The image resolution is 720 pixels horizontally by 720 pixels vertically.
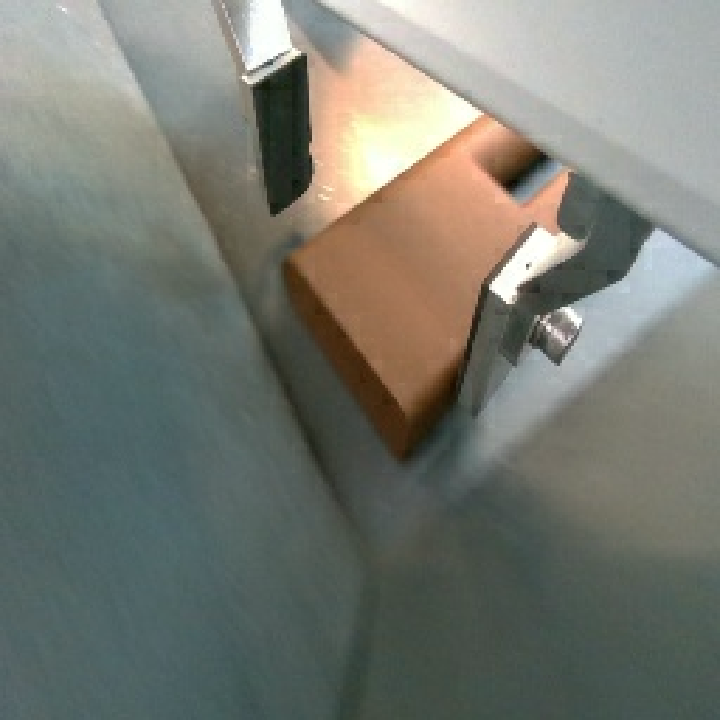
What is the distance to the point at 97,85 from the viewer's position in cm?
16.8

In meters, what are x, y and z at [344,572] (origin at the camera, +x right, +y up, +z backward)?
(-0.002, -0.041, -0.112)

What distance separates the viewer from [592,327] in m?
0.17

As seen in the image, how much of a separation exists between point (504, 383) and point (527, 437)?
0.077 ft

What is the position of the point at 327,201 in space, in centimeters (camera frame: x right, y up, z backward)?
(-1.0, 5.1, -18.8)

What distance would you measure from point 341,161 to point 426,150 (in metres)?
0.04

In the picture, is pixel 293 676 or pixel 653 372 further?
pixel 653 372

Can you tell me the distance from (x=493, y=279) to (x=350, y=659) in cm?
7.3

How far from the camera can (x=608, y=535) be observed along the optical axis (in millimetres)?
110

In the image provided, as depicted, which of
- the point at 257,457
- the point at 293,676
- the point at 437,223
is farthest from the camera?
the point at 437,223

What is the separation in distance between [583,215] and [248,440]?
0.09 m

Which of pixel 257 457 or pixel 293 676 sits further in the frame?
pixel 257 457

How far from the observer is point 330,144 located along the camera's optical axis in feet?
0.67

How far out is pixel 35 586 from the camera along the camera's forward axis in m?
0.06

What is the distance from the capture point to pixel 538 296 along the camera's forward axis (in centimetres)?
10.3

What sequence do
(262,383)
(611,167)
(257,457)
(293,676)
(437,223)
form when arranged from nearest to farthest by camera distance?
1. (611,167)
2. (293,676)
3. (257,457)
4. (262,383)
5. (437,223)

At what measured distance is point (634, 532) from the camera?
110 mm

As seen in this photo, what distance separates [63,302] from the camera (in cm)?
9.7

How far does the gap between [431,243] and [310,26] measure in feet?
0.49

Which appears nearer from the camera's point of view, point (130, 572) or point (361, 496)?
point (130, 572)

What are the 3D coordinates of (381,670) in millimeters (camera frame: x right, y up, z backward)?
(7, -51, -96)

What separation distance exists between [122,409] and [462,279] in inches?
4.23

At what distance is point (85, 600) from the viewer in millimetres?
68
